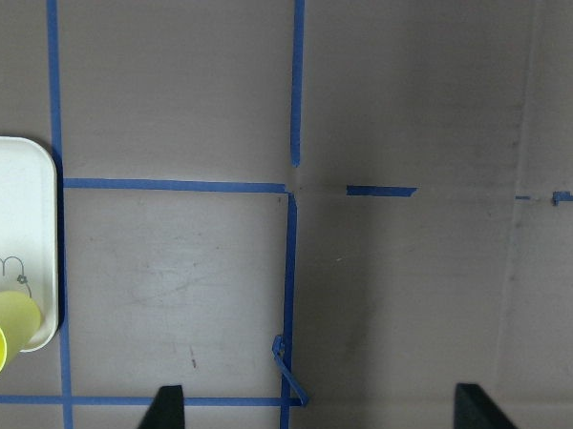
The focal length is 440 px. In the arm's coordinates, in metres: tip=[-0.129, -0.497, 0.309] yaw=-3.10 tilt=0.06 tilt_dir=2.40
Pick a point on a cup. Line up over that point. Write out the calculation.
Cup: at (10, 315)
Where the gripper would land: (286, 241)
Error right in the image: about -0.261 m
Error up in the image: about -0.055 m
Image right, in the arm's axes = (cos(yaw), sin(yaw)) = (cos(-3.10), sin(-3.10)) = (-0.999, -0.042)
Image up, in the arm's axes = (-sin(yaw), cos(yaw)) = (0.042, -0.999)
Move = error right * image right + error up * image up = -0.261 * (-0.999, -0.042) + (-0.055) * (0.042, -0.999) = (0.258, 0.066) m
Goal = tip + move = (-0.129, -0.497) + (0.258, 0.066) = (0.129, -0.431) m
Distance to move = sqrt(0.258^2 + 0.066^2) = 0.266 m
Already lined up (within 0.02 m)? 0.266 >= 0.02, so no
